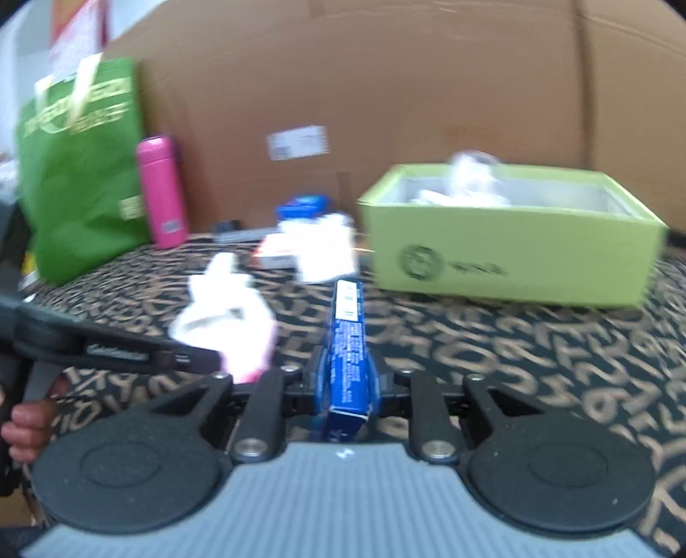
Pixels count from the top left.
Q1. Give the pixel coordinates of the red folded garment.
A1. not found

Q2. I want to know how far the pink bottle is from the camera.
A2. roughly 418 mm

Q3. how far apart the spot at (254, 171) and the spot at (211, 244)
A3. roughly 126 mm

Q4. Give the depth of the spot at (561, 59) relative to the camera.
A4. roughly 253 mm

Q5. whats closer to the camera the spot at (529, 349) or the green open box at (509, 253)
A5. the spot at (529, 349)

